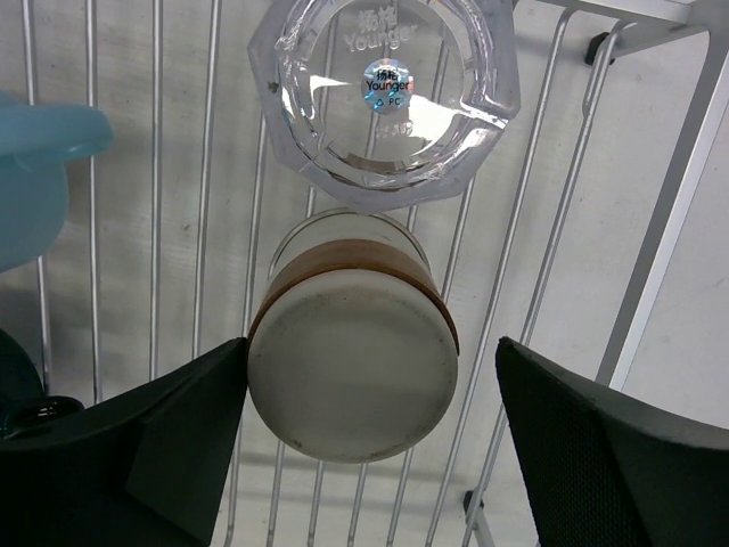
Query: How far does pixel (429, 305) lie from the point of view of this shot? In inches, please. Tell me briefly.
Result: Roughly 5.2in from the viewpoint.
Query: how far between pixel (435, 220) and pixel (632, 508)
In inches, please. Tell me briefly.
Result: 7.9in or so.
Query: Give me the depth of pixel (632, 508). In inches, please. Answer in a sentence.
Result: The camera is 2.6in from pixel (632, 508).
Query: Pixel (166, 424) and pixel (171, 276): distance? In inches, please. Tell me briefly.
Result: Roughly 7.4in in a straight line.
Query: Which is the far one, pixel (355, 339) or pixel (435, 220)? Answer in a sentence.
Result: My answer is pixel (435, 220).
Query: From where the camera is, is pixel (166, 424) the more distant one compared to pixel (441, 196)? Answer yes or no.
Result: no
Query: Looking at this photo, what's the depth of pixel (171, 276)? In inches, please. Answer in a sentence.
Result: I'd estimate 10.0in.
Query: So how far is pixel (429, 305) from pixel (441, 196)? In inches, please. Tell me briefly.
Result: Estimated: 1.3in.
